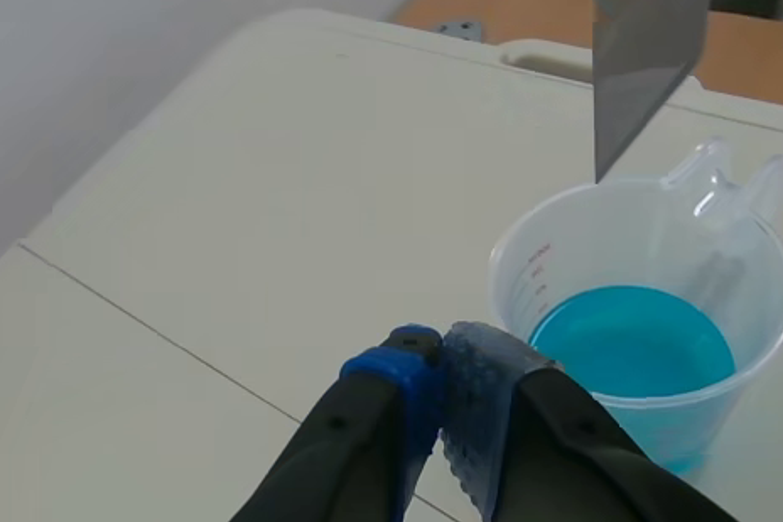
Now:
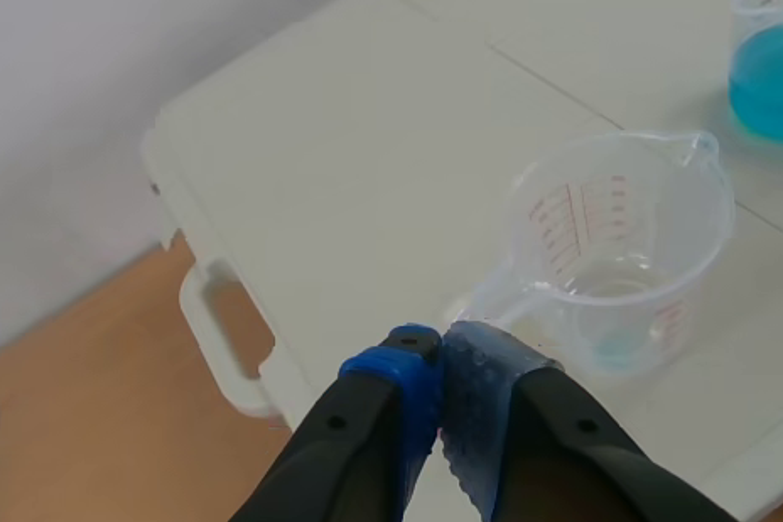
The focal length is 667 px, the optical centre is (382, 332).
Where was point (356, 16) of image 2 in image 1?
[3, 326]
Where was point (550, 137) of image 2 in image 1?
hidden
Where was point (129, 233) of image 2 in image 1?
out of view
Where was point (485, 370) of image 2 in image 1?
on the gripper
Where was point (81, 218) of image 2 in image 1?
out of view
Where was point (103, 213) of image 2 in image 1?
out of view
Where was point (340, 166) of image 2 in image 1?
out of view
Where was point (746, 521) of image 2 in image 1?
out of view
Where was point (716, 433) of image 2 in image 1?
out of view
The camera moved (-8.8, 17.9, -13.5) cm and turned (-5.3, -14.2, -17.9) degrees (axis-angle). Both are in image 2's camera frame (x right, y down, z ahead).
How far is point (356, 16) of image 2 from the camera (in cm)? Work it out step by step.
In image 1: (3, 326)
Lens distortion: small
Corrected for the turn = (3, 326) rotated by (5.3, 14.2, 17.9) degrees = (220, 186)
Shift in y = 186 - 16 = 170 px
Pixels from centre = 186 - 332 = -146 px
Depth = (focal length * move down - pixels from centre * move ahead) / shift = (667 * 17.9 - (-146) * (-13.5)) / 170 = (11939.3 - 1971) / 170 = 9968.3 / 170 = 58.6 cm
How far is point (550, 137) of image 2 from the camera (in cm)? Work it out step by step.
In image 1: hidden, so can't triangulate
Depth ~ 43.1 cm
